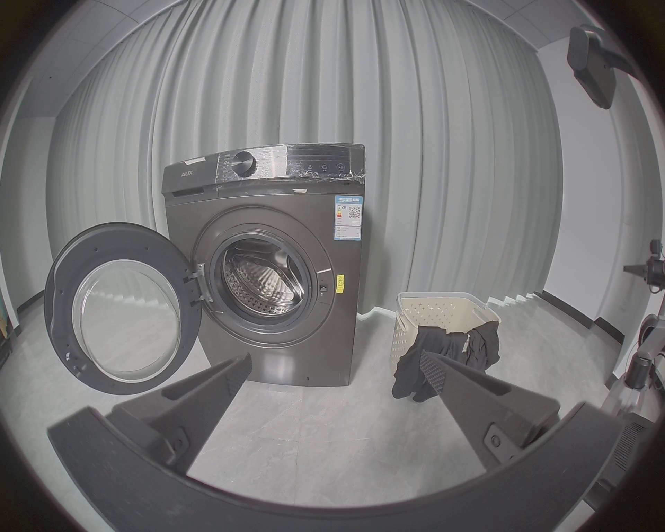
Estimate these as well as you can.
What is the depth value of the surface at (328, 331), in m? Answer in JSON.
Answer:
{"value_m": 0.547}
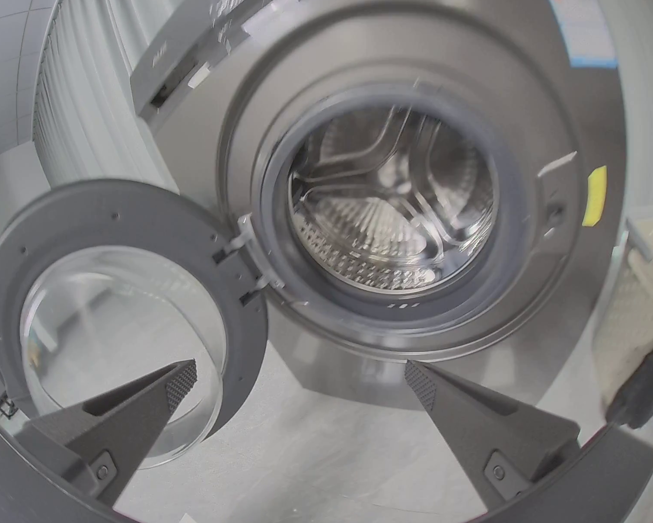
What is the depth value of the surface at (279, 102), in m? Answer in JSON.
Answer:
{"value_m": 0.204}
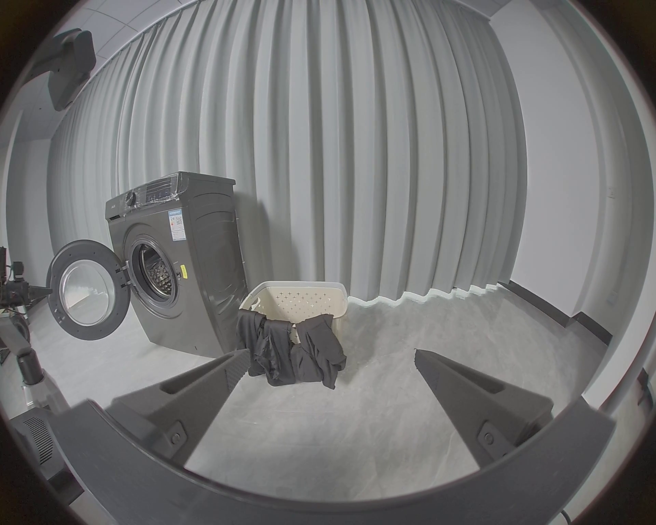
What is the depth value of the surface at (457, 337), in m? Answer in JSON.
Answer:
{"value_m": 0.827}
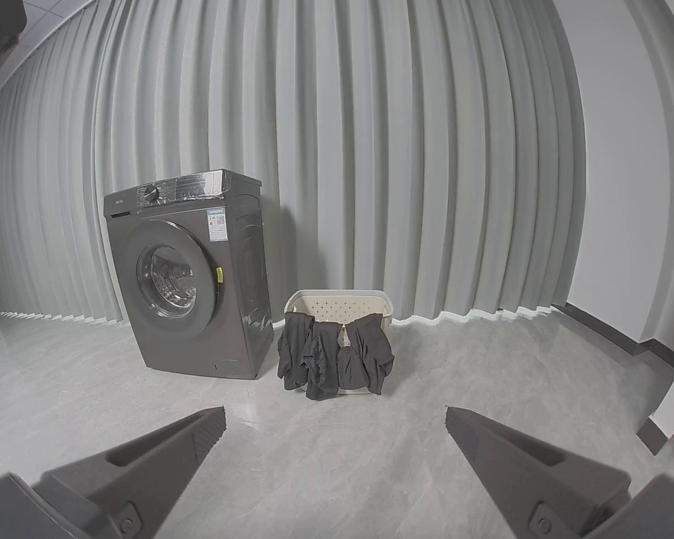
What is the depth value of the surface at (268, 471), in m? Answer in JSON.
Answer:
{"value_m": 0.525}
